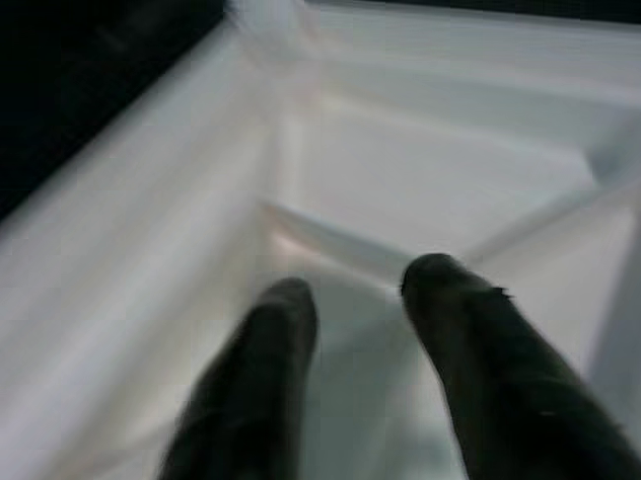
### quick q: the point at (151, 227) farther from cam than the point at (512, 311)? Write 1 for yes and 0 for no.
1

### Quick one: depth of the point at (311, 316)?
9cm

### If I drew a straight line from the point at (151, 227) to the point at (428, 318), how long would it be?
17cm

### Measure how far the point at (311, 316) and the point at (508, 315) are from each other.
4cm

